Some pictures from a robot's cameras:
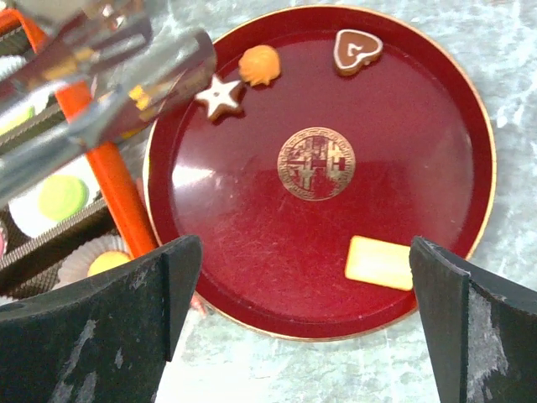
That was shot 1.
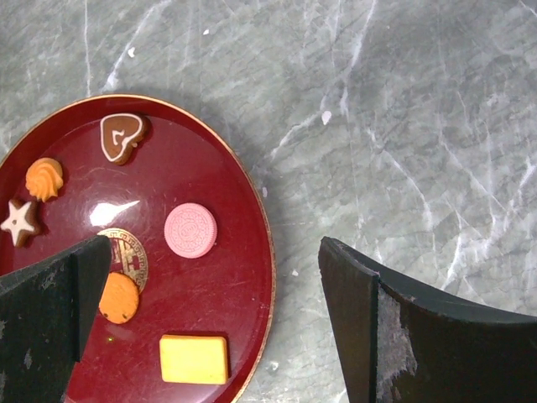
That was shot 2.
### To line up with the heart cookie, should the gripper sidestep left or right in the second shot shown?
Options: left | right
left

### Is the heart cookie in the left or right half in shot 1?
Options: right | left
right

